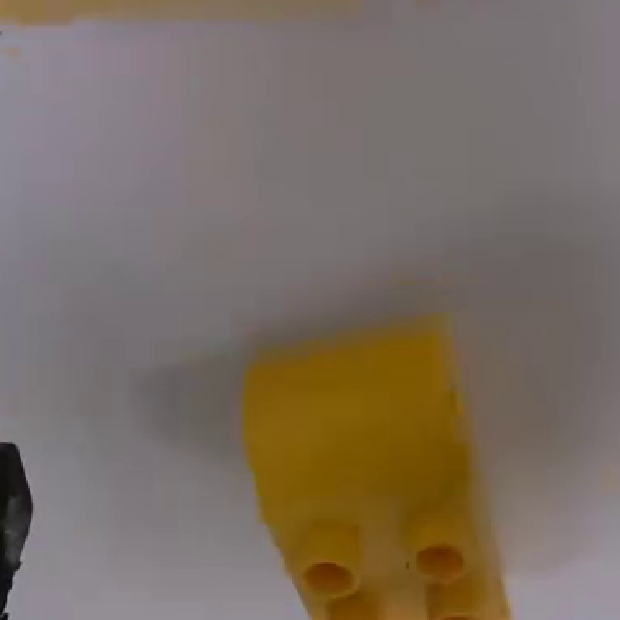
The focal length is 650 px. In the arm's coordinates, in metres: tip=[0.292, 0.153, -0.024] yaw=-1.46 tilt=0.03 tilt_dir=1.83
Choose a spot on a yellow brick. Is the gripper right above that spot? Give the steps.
Yellow brick: pixel (361, 439)
Going straight down, the gripper lands at: (343, 477)
Error right in the image: about 0.002 m
Error up in the image: about 0.010 m
Image right, in the arm's axes = (cos(yaw), sin(yaw)) = (cos(-1.46), sin(-1.46)) = (0.111, -0.994)
Image up, in the arm's axes = (-sin(yaw), cos(yaw)) = (0.994, 0.111)
Move = error right * image right + error up * image up = 0.002 * (0.111, -0.994) + 0.010 * (0.994, 0.111) = (0.010, -0.001) m
Goal = tip + move = (0.292, 0.153) + (0.010, -0.001) = (0.302, 0.152) m
Distance to move = sqrt(0.010^2 + (-0.001)^2) = 0.010 m
Lined up (within 0.02 m)? 0.010 < 0.02, so yes
